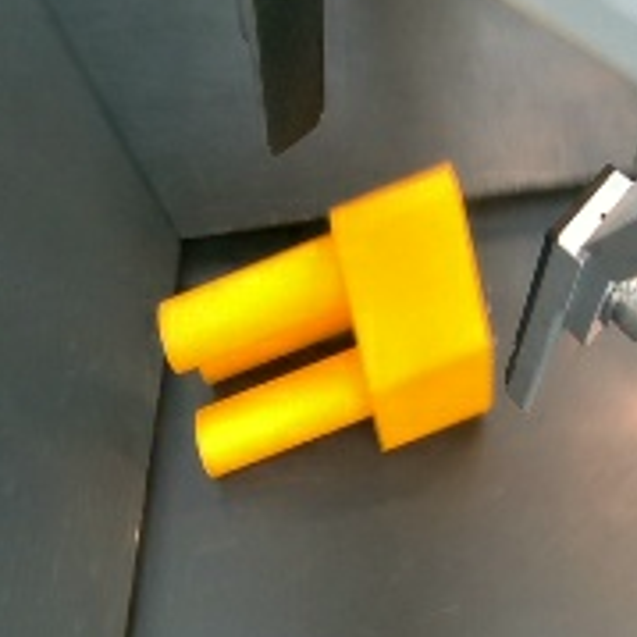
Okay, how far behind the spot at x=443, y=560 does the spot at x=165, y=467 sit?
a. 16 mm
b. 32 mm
b.
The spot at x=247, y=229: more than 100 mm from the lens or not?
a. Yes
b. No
a.
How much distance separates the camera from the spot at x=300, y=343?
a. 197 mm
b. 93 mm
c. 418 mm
a.
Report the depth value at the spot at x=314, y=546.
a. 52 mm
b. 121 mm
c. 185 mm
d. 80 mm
c.
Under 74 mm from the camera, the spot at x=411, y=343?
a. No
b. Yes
a.
